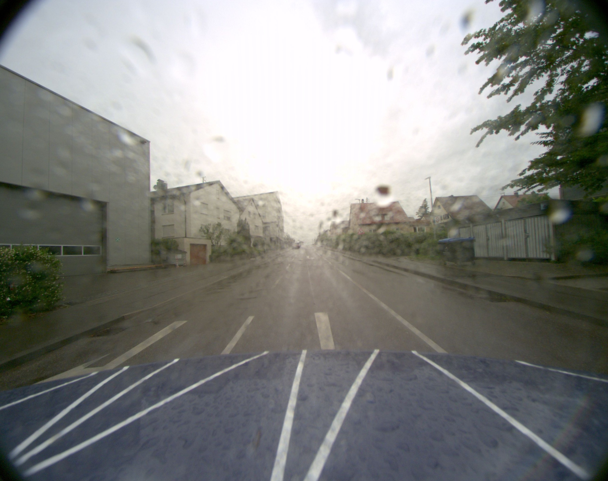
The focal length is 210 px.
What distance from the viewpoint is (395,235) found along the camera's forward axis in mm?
21205

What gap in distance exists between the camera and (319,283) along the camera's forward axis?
852 cm

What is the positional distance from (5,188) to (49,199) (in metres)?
1.61

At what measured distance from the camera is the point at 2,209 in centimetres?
1091

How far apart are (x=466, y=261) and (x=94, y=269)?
2201 centimetres

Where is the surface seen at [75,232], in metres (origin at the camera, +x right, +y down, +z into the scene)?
(-14.68, -0.65, 13.65)

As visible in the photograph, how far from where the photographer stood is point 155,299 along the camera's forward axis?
23.4 ft

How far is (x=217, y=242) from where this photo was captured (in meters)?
25.5

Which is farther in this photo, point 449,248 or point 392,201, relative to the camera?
point 392,201

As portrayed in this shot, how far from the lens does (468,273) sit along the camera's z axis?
883cm

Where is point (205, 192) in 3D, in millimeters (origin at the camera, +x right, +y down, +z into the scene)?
(-12492, -6314, 26848)

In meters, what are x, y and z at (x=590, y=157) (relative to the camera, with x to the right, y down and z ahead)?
(6.45, -1.91, 4.83)

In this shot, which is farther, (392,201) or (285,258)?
(392,201)

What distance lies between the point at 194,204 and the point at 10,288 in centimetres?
2195

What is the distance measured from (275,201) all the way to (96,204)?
45.6 metres

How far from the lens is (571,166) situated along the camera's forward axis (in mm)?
5413

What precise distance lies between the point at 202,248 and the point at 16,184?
12795mm

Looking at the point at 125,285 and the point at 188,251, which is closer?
the point at 125,285

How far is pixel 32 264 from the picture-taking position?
16.5ft

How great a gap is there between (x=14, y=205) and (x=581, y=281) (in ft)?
79.5

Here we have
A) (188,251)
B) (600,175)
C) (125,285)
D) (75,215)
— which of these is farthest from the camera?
(188,251)

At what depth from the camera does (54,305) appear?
530cm

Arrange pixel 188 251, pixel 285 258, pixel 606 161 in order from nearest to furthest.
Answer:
pixel 606 161 < pixel 188 251 < pixel 285 258
